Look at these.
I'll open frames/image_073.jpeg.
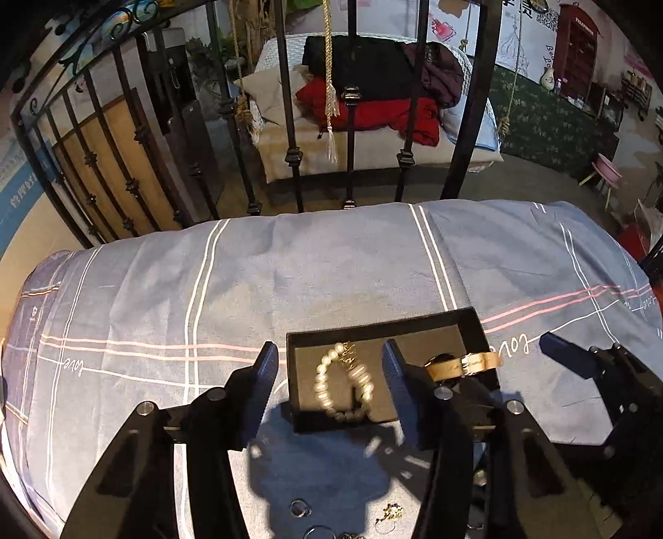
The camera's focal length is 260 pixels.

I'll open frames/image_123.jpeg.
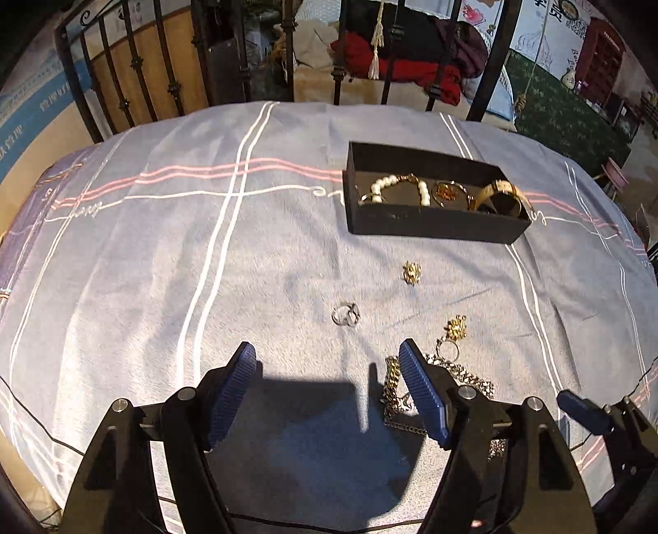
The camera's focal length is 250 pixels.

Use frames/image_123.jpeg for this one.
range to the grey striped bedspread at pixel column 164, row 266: 19.2cm
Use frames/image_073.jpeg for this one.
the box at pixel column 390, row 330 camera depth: 24.9cm
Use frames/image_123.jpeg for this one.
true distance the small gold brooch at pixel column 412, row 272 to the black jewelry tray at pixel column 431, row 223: 5.1cm
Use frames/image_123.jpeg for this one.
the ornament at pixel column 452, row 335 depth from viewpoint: 17.7cm
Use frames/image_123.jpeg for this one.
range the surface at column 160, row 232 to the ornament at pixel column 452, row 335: 28.2cm
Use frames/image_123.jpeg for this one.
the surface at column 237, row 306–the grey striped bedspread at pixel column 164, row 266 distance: 8.5cm
